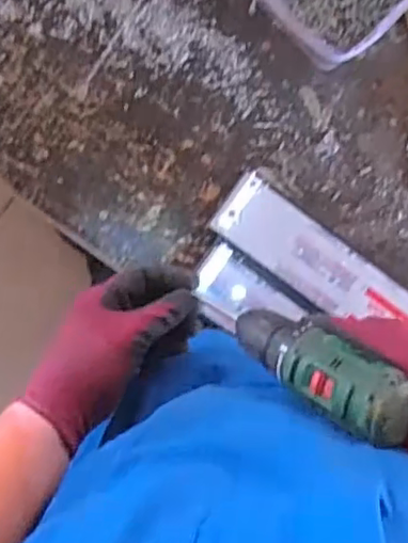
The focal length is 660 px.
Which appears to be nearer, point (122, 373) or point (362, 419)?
point (362, 419)

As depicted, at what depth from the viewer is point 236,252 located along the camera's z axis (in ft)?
2.31

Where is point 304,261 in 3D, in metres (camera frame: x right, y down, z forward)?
(0.110, -0.011, 0.711)

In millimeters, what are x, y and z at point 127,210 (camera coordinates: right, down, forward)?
(-84, -68, 723)

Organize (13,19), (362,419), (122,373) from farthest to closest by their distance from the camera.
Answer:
1. (13,19)
2. (122,373)
3. (362,419)

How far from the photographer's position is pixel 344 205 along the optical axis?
0.75 meters

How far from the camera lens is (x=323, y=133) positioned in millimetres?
738

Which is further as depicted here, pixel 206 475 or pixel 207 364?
pixel 207 364

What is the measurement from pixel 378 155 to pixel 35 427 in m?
0.47

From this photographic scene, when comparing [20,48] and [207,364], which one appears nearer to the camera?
[207,364]

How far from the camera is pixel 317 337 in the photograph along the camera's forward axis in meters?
0.47

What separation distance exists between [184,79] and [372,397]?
1.439ft

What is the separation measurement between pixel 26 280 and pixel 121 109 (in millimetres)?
765

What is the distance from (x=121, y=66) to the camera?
28.05 inches

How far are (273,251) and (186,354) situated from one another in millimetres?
178

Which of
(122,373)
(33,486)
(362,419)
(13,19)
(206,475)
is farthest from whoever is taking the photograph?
(13,19)

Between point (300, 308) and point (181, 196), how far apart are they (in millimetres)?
180

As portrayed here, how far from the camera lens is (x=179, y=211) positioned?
0.73m

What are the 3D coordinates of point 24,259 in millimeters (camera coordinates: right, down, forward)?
(-376, -27, 1391)

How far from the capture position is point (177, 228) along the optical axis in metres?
0.73

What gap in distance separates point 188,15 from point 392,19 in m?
0.23

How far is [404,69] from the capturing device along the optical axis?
744 millimetres

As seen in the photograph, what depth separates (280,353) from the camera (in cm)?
47.6
